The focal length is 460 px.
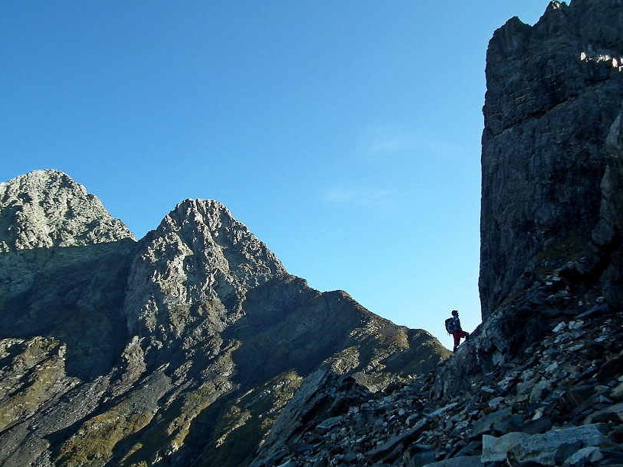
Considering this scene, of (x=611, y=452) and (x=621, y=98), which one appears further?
(x=621, y=98)

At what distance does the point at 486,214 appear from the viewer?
39.5 meters

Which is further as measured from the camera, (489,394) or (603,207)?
(603,207)

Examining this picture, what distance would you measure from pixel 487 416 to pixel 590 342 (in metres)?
4.79

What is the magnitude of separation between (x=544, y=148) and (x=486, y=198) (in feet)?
23.5

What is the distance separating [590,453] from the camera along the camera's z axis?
6860 mm

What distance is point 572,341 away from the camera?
16.6 metres

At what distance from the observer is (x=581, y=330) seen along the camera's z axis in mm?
17298

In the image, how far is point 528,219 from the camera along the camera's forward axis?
32.8 meters

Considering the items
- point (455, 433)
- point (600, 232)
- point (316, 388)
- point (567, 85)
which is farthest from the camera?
point (567, 85)

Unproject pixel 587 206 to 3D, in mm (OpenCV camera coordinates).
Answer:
(17807, -1747, 29825)

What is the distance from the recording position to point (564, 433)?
8.16m

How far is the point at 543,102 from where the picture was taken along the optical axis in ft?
120

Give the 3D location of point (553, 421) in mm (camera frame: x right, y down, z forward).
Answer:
(5253, 4090, 10057)

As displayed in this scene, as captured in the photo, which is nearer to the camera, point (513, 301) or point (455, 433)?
point (455, 433)

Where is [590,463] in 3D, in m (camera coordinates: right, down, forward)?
(4.06, 3.34, 6.73)

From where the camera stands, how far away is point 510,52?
43567 mm

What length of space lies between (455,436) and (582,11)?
43669 mm

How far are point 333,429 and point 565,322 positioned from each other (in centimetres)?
1211

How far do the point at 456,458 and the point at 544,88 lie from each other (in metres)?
35.5

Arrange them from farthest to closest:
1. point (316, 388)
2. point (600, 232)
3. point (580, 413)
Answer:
point (316, 388), point (600, 232), point (580, 413)

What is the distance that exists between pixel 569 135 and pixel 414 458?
28988 millimetres

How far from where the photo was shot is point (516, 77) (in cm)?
4019
